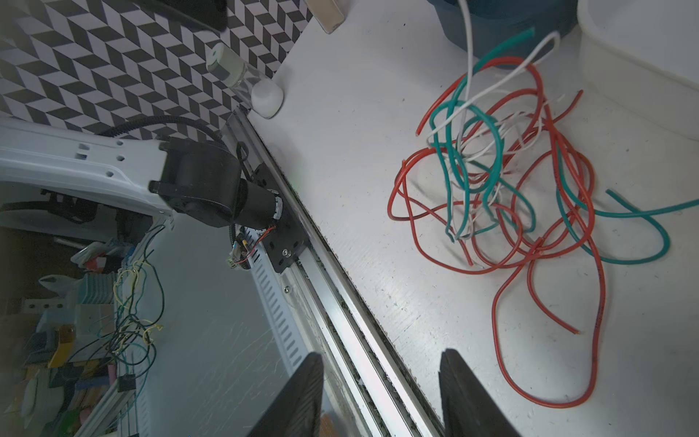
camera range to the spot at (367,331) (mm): 280
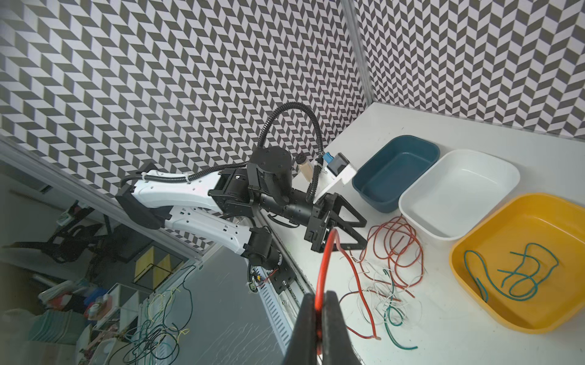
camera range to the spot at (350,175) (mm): 347
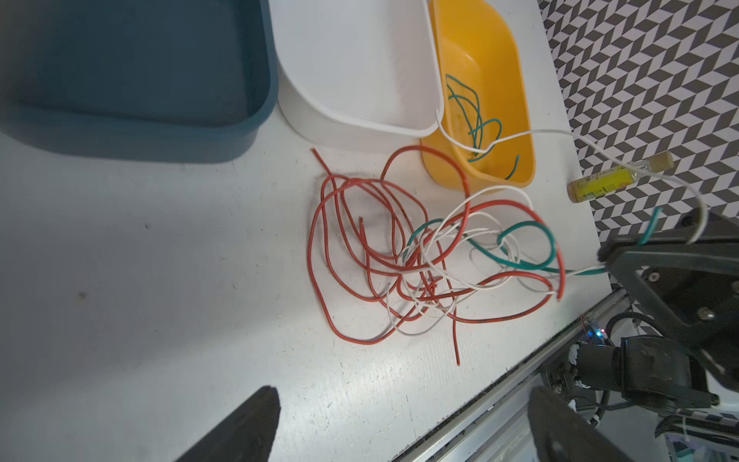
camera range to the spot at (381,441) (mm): 250
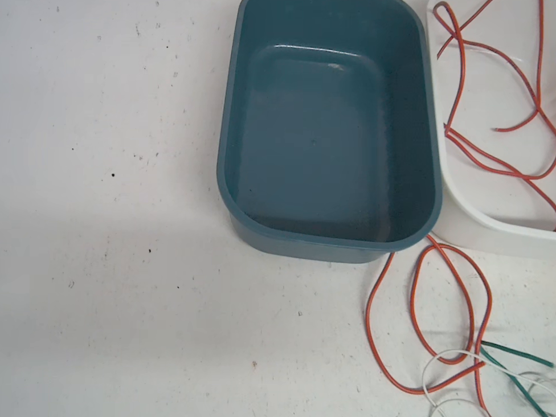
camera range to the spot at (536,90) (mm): 473
